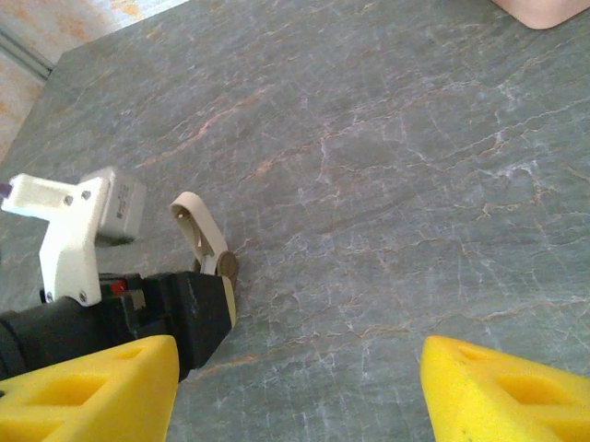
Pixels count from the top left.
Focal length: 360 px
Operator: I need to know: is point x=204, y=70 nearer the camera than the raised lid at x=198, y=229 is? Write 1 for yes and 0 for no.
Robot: 0
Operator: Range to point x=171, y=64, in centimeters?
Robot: 50.4 centimeters
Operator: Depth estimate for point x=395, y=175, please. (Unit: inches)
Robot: 10.9 inches
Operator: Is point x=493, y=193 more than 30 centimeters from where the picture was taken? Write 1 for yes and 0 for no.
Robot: 0
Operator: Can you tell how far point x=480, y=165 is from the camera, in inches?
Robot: 9.9 inches
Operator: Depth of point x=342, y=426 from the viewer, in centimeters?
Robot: 21.9 centimeters
